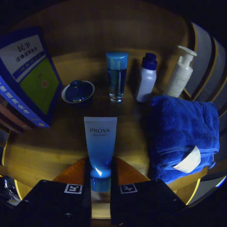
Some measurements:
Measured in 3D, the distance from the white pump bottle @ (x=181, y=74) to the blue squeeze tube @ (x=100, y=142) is 0.232 metres.
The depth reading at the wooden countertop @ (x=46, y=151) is 0.182 metres.
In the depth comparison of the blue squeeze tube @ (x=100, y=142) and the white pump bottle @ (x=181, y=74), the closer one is the blue squeeze tube.
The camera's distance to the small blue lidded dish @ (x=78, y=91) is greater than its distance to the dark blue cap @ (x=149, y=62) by 0.051 metres.
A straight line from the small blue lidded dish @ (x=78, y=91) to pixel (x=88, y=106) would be 0.055 metres long.
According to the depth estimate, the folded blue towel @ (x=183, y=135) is 0.128 metres from the camera.
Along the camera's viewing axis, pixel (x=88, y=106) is 0.260 metres out.
